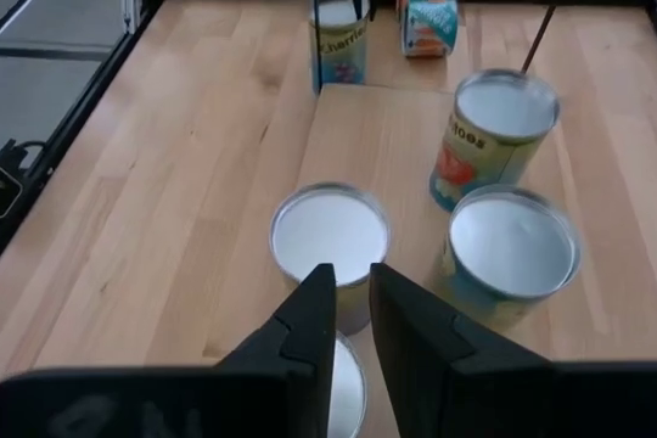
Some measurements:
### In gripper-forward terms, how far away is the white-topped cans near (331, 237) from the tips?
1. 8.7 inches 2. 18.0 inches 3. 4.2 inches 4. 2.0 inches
3.

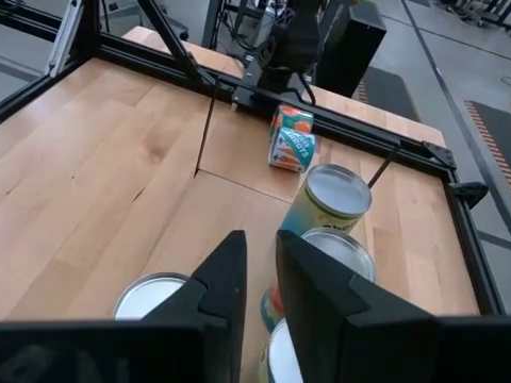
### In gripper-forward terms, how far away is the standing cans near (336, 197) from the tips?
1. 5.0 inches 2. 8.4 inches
2.

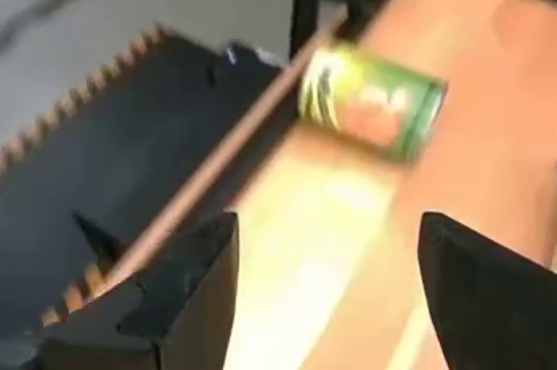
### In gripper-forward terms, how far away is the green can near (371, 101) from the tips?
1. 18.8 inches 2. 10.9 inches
2.

